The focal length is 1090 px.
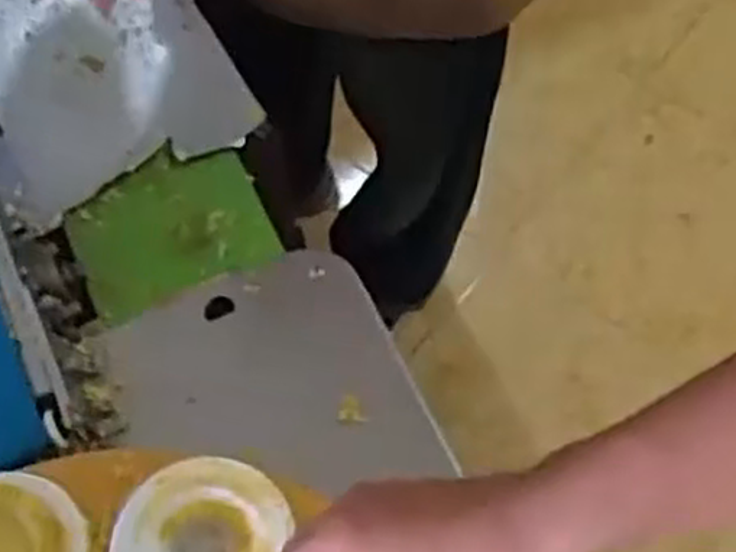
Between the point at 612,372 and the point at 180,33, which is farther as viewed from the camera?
the point at 612,372

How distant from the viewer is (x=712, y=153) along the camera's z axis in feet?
5.37

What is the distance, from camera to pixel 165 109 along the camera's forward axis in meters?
0.87

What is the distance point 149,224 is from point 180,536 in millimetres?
297

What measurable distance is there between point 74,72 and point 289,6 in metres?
0.22

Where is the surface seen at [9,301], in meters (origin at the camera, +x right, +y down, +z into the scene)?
(-0.223, 0.017, 0.687)

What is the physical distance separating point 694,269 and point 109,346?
1.08 m

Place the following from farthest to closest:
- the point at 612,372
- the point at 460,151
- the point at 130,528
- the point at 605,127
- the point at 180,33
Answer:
the point at 605,127 → the point at 612,372 → the point at 460,151 → the point at 180,33 → the point at 130,528

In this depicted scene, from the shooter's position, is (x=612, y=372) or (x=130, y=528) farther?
(x=612, y=372)

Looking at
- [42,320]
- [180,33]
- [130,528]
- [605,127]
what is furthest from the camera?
[605,127]

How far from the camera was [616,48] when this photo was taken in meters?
1.78

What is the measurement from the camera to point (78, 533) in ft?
1.95

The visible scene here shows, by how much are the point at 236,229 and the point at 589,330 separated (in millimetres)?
892

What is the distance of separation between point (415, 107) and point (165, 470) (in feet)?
2.04

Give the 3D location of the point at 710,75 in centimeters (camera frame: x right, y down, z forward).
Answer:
(54.0, -31.4, 171.6)

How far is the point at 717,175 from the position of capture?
5.316ft

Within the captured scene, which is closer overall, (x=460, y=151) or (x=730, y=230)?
(x=460, y=151)

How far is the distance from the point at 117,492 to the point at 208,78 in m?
0.39

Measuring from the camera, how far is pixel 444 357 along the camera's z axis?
1.61 m

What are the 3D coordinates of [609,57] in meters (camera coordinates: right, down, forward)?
(0.391, -0.352, 1.769)

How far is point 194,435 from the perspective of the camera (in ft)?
2.30

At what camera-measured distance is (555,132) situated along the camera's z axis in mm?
1727

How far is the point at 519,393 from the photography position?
1.55 m
